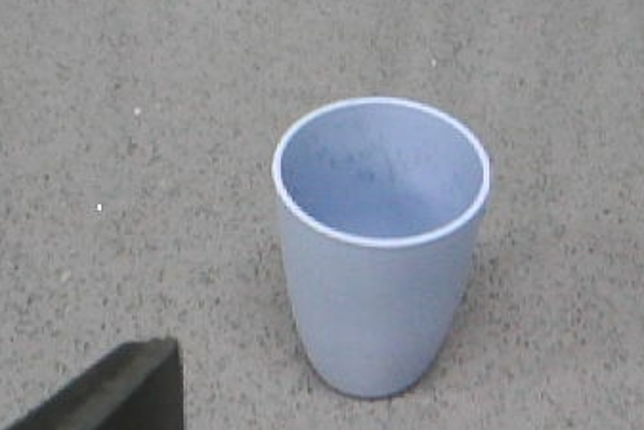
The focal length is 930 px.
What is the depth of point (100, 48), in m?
0.55
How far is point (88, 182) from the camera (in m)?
0.46
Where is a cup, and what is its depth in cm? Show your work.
Pixel: (381, 180)
Edge pixels: (381, 98), (381, 396)
Apparent size = 396 - 98 = 298 px
Physical size ≈ 12.0 cm
Distance = focal length * physical size / apparent size = 930 * 12.0 / 298 = 37.4 cm
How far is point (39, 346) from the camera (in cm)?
39.0
